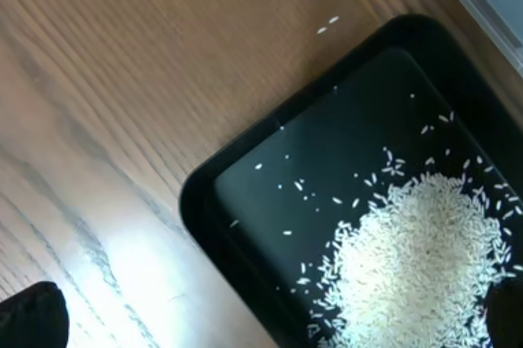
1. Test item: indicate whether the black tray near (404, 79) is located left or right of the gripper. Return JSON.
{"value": "right"}
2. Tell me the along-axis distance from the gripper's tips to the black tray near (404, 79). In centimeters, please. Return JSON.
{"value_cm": 20.8}
